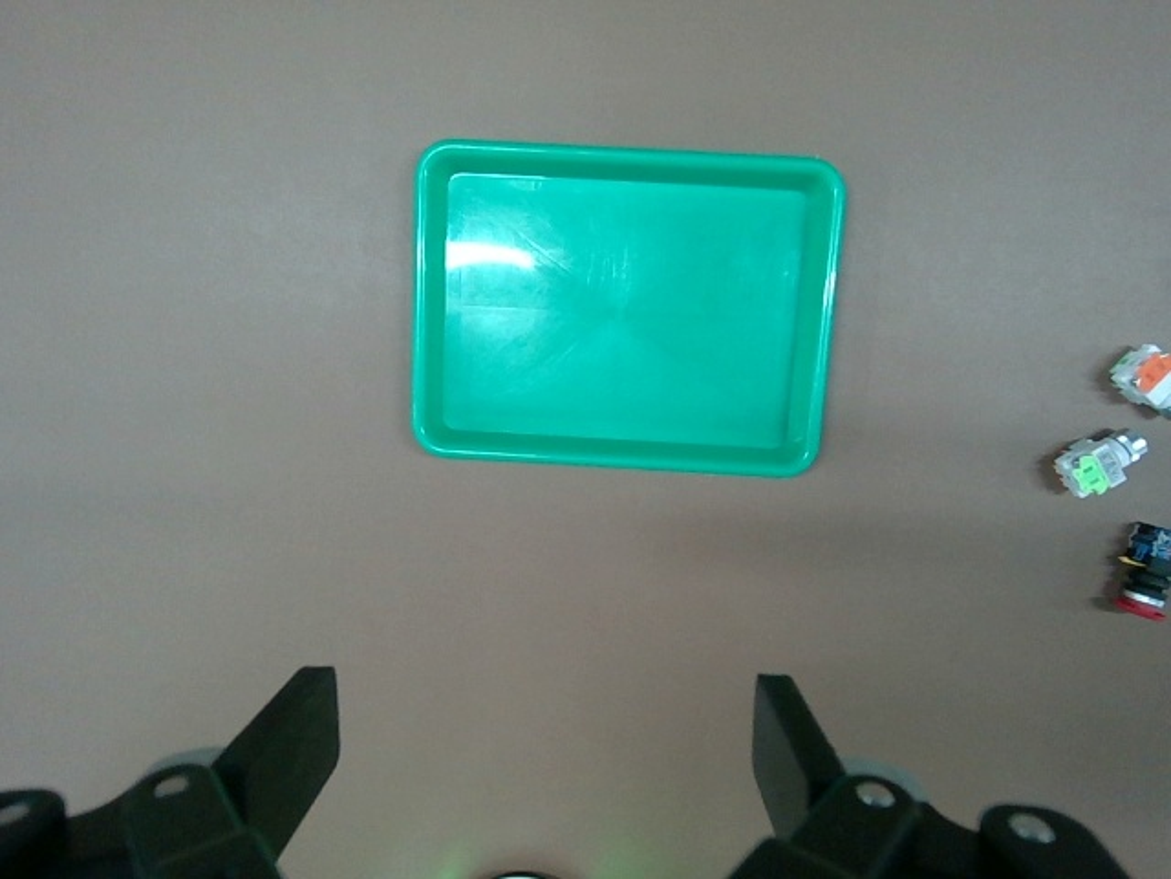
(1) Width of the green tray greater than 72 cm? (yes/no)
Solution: no
